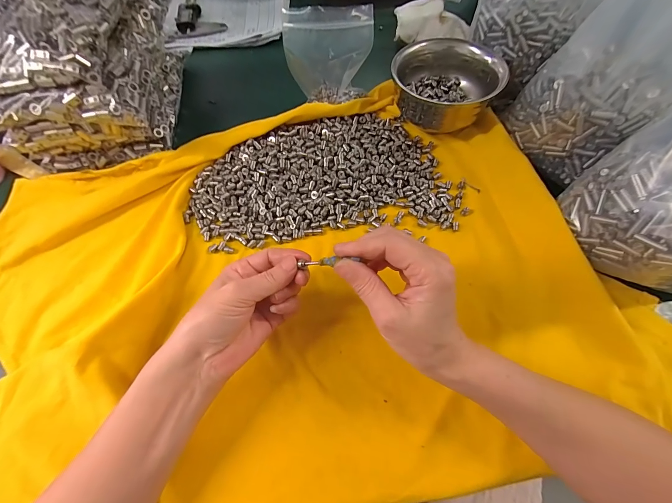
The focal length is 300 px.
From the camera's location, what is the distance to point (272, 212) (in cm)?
33.0

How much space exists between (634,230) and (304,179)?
29.2 centimetres

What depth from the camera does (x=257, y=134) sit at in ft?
1.199

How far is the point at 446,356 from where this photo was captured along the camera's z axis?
0.644 ft

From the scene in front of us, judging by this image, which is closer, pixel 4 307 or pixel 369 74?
pixel 4 307

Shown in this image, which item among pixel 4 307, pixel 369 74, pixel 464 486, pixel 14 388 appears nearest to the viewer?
pixel 464 486

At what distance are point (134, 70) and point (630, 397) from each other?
1.768ft

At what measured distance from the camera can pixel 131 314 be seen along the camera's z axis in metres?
0.264

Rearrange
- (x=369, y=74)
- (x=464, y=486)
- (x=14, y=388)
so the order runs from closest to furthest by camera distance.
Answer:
1. (x=464, y=486)
2. (x=14, y=388)
3. (x=369, y=74)

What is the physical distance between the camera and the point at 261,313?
0.811ft

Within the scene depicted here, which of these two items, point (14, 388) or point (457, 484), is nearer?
point (457, 484)

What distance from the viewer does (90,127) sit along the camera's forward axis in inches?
12.54

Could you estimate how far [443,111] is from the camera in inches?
13.46

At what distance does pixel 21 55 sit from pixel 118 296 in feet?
0.748

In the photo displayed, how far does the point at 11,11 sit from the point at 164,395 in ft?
1.222

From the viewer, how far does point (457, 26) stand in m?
0.450

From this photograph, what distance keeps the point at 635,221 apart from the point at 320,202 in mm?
267

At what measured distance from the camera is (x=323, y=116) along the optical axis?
0.373 m

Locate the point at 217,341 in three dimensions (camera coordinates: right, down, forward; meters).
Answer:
(-0.081, 0.062, 0.210)

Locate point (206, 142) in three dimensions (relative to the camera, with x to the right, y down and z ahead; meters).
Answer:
(-0.155, -0.131, 0.366)

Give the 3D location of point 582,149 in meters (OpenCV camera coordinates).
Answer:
(0.236, -0.098, 0.292)

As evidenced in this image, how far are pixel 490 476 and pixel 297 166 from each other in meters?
0.330

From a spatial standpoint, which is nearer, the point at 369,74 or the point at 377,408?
the point at 377,408
